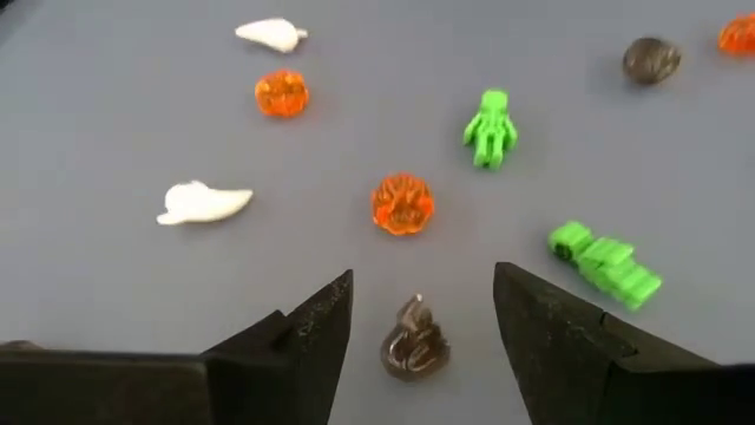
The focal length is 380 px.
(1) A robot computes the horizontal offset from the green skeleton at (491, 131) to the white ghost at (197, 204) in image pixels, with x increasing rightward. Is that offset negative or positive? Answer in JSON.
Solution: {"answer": "negative"}
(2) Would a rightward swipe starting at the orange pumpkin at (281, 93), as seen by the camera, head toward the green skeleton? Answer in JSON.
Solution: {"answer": "yes"}
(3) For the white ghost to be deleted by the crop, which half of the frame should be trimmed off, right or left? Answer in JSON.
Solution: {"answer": "left"}
